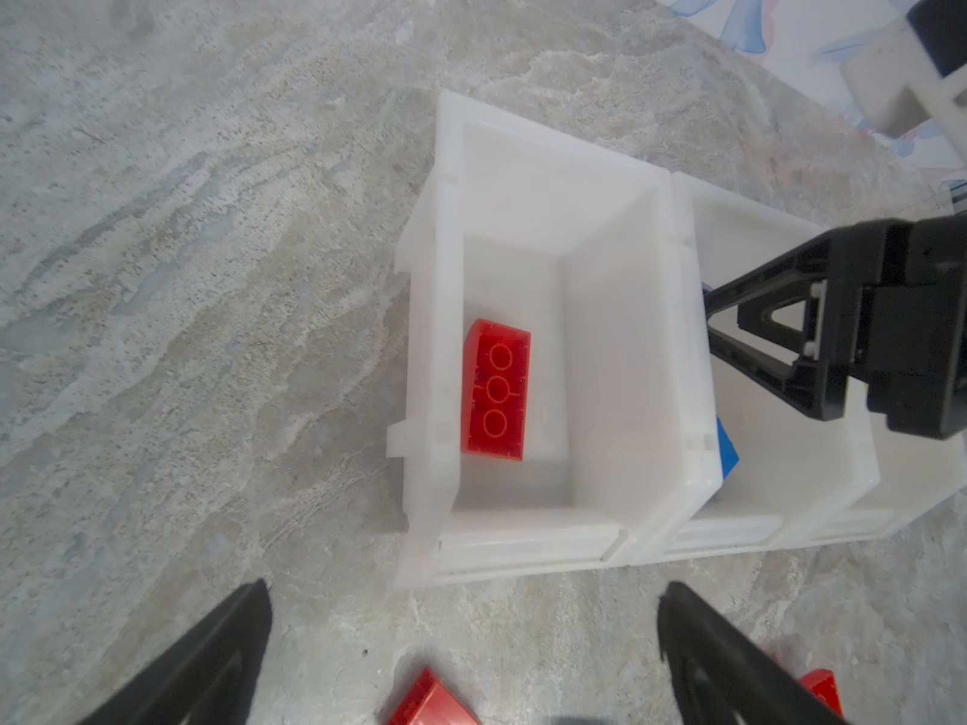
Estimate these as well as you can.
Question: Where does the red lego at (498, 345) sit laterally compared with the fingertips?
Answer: Right by 0.020 m

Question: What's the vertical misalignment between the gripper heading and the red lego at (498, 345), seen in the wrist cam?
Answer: Up by 0.004 m

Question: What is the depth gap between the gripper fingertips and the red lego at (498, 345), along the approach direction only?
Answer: 0.132 m

